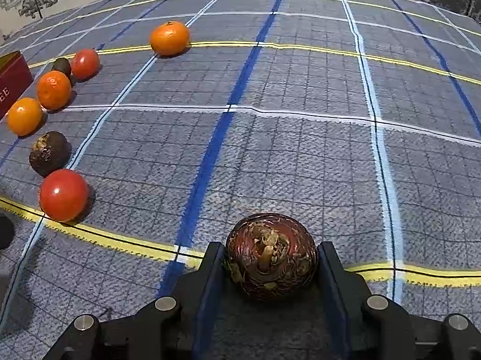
Prompt: Depth to the dark round fruit at pixel (270, 248), please.
Response: about 10.3 cm

Prompt: How far is the dark wrinkled fruit at pixel (62, 63) from the dark round fruit at pixel (270, 248)?
Response: about 28.1 cm

Prompt: I'm wondering whether the dark round fruit at pixel (270, 248) is less wide than 5 cm. Return a boolean.
Response: true

